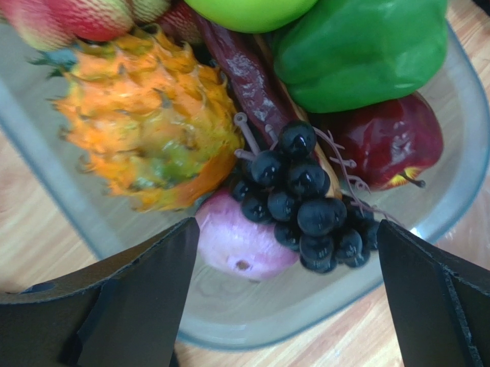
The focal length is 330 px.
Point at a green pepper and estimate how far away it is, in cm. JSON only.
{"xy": [360, 50], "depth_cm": 15.6}
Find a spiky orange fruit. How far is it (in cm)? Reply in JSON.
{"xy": [147, 107], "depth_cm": 16.8}
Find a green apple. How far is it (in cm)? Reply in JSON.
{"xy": [245, 16], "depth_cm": 14.1}
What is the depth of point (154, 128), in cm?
16.7
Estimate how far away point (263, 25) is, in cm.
14.9
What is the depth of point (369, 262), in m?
0.202
